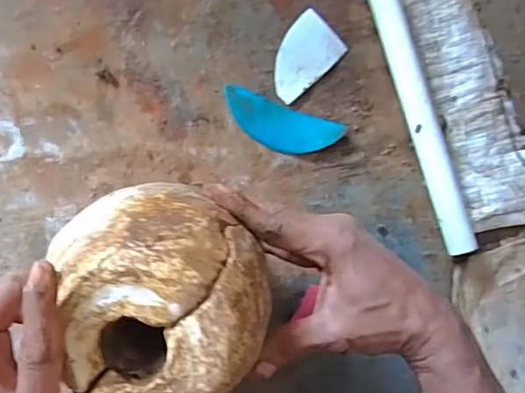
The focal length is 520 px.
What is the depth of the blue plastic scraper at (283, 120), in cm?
49.8
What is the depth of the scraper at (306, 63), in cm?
50.5
